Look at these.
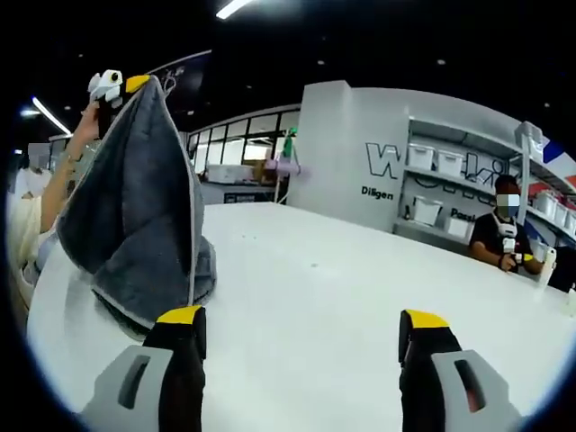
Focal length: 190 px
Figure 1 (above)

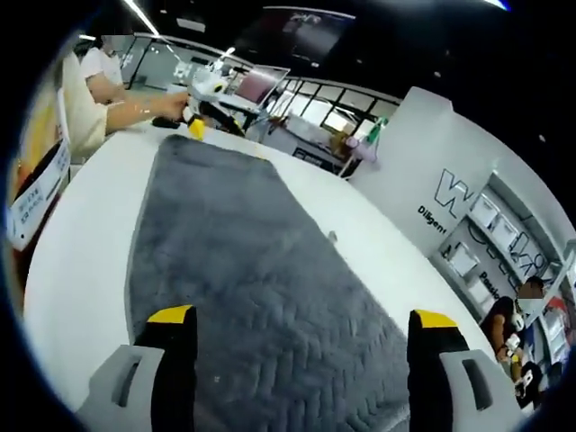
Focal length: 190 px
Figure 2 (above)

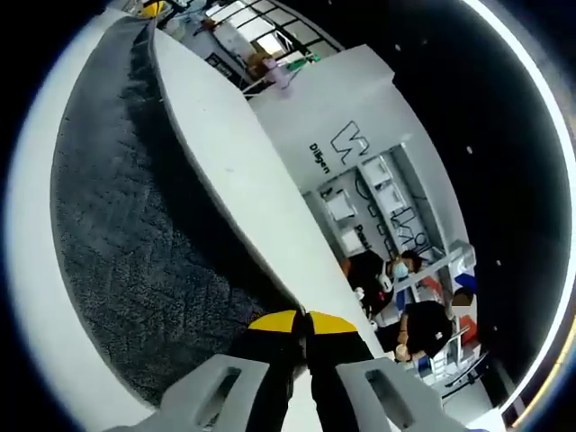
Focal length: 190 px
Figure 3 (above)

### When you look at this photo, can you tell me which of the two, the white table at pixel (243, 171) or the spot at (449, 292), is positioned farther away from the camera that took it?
The spot at (449, 292), it's more distant.

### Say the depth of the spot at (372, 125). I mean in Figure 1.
Its depth is about 7.6 ft.

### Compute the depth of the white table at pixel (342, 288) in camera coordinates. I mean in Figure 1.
I'd estimate 1.1 ft.

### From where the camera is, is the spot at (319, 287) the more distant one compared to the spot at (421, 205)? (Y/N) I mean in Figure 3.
N

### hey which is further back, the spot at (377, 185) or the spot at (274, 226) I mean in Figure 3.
The spot at (377, 185) is further.

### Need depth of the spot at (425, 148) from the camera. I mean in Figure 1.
Around 4.9 ft.

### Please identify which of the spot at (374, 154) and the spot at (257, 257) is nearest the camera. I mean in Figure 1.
Going with the spot at (257, 257).

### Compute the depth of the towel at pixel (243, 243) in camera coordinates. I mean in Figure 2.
The towel at pixel (243, 243) sits about 0.7 ft away.

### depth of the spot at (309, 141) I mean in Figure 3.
Its depth is about 8.1 ft.

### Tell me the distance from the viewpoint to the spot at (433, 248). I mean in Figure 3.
The depth is 7.4 ft.

